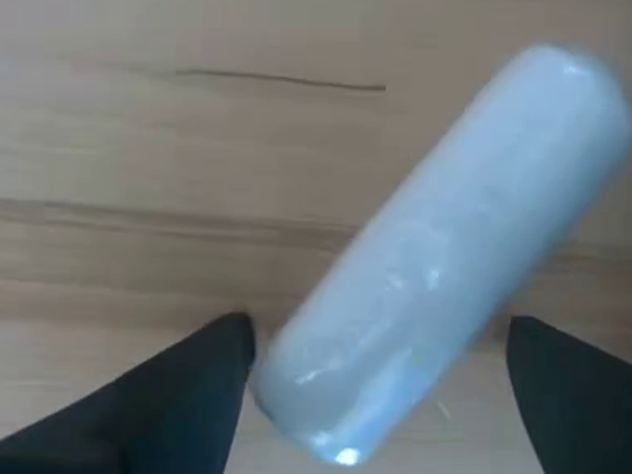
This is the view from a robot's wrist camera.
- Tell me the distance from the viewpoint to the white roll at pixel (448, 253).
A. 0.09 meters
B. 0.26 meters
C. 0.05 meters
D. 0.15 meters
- A
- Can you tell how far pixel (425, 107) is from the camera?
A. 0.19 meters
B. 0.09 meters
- B
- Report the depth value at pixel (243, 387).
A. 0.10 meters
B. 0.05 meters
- A
